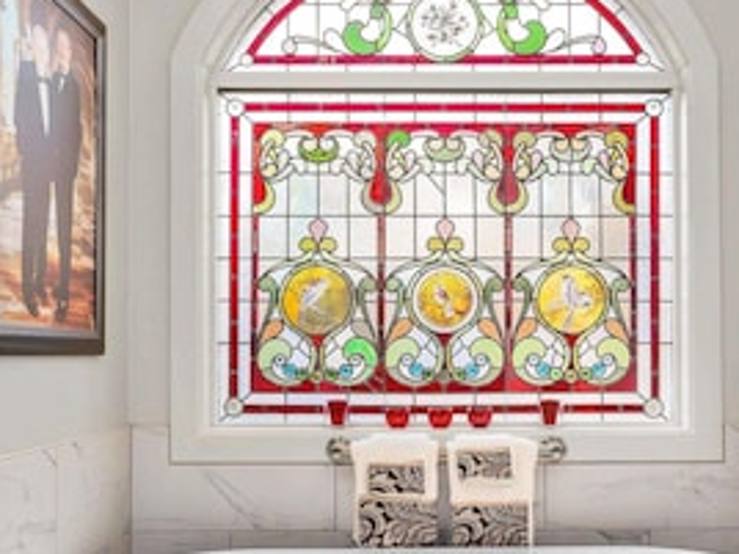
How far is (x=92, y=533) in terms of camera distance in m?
2.31

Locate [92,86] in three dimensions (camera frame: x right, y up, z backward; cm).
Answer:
(-69, 47, -242)

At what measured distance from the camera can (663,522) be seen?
8.06 feet

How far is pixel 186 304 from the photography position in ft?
8.64

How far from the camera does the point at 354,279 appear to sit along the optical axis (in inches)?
105

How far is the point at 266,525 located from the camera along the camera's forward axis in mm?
2542

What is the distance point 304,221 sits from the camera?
271 cm

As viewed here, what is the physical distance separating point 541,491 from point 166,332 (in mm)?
1148

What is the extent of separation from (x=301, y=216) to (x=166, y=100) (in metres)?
0.49

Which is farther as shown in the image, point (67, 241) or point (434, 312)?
point (434, 312)

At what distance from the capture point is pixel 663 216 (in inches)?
104

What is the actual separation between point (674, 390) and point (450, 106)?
1052 millimetres

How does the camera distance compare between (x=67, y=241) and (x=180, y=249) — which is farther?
(x=180, y=249)

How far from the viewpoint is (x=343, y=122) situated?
273cm

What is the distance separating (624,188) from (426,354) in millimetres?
755

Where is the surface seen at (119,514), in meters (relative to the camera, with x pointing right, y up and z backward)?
(-0.67, -0.65, -2.51)

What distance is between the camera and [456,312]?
2648 mm

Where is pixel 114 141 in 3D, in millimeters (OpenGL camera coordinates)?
(-681, 358, -2590)

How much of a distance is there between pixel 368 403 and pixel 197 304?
1.83 feet

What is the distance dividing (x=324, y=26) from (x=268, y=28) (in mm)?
160
